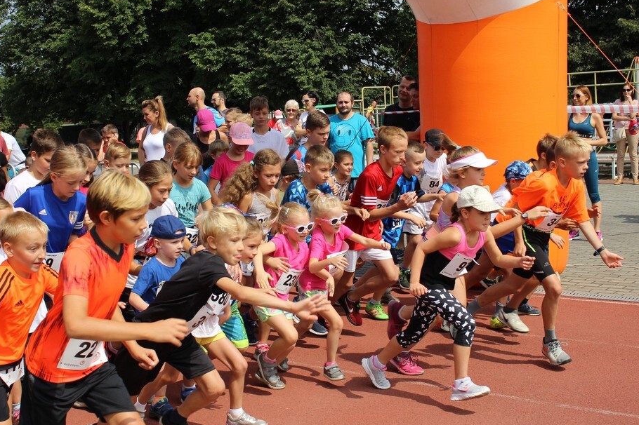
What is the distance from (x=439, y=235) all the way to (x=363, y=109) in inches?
808

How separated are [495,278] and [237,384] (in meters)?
4.41

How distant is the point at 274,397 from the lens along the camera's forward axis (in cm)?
576

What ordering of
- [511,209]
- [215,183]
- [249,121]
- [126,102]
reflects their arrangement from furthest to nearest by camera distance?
[126,102]
[249,121]
[215,183]
[511,209]

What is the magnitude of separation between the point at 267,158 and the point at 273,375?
77.4 inches

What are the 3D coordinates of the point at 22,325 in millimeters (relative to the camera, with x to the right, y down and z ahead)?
(-1710, 650, 4389)

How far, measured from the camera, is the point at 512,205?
22.5ft

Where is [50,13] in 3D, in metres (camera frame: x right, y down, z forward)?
(-15.01, -11.13, 42.39)

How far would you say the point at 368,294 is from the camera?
26.6 ft

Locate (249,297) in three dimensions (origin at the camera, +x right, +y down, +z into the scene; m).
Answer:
(-0.38, 0.46, 4.13)

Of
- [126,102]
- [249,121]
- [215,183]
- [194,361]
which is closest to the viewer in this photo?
[194,361]

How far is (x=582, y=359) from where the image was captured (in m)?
6.43

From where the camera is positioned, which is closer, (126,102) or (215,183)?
(215,183)

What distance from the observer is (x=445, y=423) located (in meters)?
5.19

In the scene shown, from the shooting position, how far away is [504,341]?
7.04 metres

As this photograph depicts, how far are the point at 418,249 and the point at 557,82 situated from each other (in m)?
3.93

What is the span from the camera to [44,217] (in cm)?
554

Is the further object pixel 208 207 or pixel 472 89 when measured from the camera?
pixel 472 89

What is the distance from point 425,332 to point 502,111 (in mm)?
3479

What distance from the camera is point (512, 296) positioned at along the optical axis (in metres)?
7.25

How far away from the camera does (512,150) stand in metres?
8.41

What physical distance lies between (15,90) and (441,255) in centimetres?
4229

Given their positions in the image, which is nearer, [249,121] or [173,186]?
[173,186]
